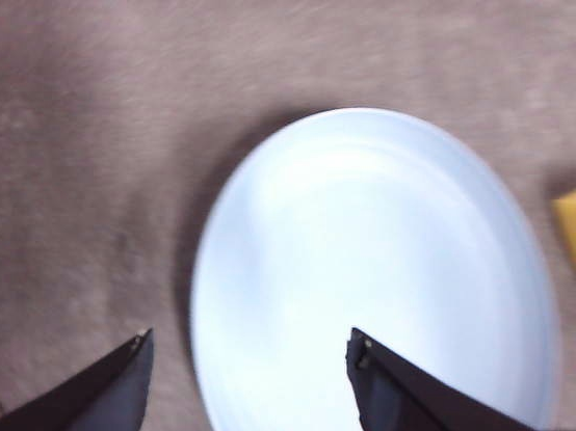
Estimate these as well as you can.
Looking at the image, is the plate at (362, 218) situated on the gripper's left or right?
right
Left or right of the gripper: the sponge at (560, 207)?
right
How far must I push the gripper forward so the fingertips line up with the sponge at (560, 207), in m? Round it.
0.18m
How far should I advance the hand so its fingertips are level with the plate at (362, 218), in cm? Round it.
12cm
